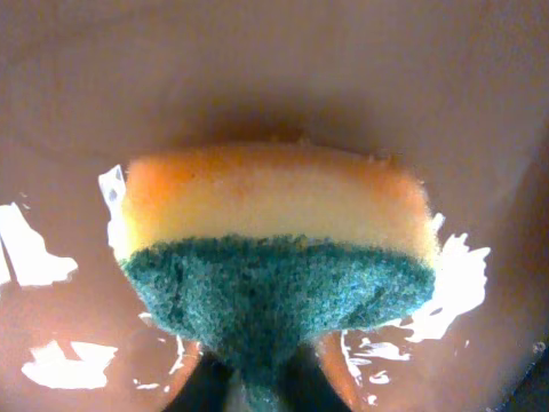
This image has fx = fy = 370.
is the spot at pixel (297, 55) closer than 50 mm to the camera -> no
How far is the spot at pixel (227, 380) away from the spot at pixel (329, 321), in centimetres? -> From the spot at pixel (227, 380) to the spot at pixel (329, 321) it is 2.3 cm.
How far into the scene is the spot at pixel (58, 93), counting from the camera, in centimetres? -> From the viewpoint of this photo, the spot at pixel (58, 93) is 6.7 cm away.
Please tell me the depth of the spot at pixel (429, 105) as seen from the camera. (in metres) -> The spot at pixel (429, 105) has a depth from the camera of 0.071 m.
